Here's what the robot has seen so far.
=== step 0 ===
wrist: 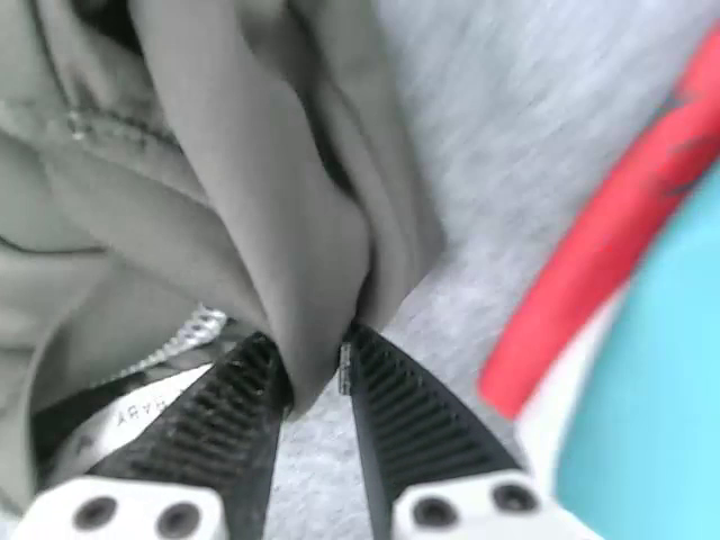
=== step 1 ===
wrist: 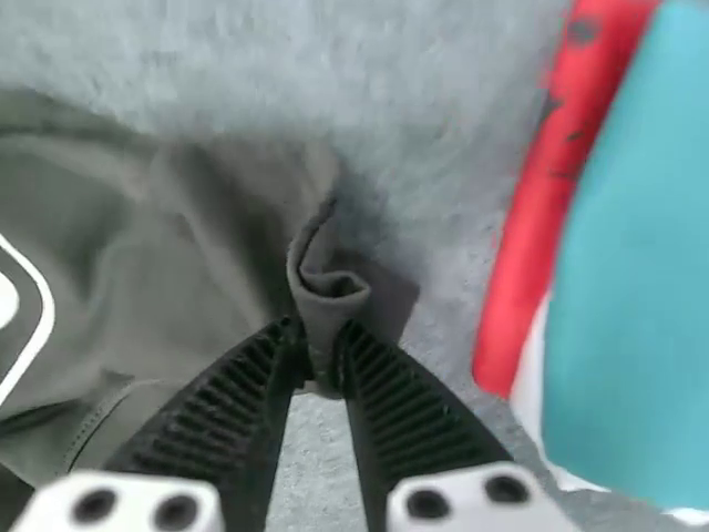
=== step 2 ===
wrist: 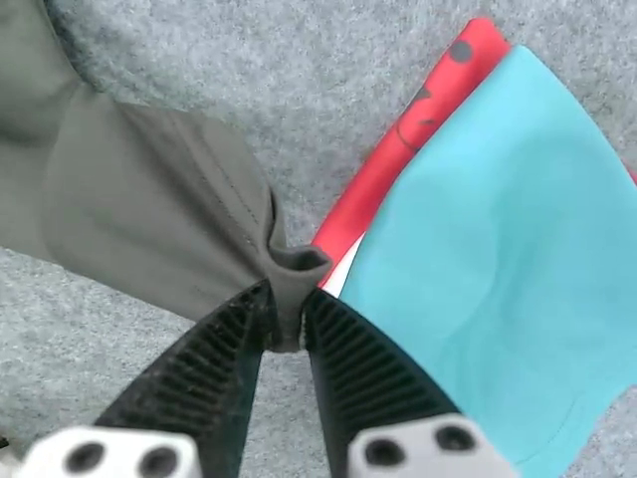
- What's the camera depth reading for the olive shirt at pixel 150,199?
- about 192 mm
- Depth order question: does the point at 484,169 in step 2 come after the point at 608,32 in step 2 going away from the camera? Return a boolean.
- false
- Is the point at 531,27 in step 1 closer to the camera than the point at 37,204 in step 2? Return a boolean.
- true
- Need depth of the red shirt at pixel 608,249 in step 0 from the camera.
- about 157 mm
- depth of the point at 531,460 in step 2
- about 218 mm
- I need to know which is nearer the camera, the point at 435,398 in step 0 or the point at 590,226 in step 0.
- the point at 435,398 in step 0
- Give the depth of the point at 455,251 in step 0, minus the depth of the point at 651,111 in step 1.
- 39 mm
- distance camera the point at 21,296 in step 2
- about 226 mm
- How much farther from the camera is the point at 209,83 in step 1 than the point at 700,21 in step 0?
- 33 mm
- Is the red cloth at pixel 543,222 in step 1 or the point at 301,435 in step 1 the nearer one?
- the red cloth at pixel 543,222 in step 1
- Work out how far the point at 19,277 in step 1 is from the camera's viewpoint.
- about 194 mm
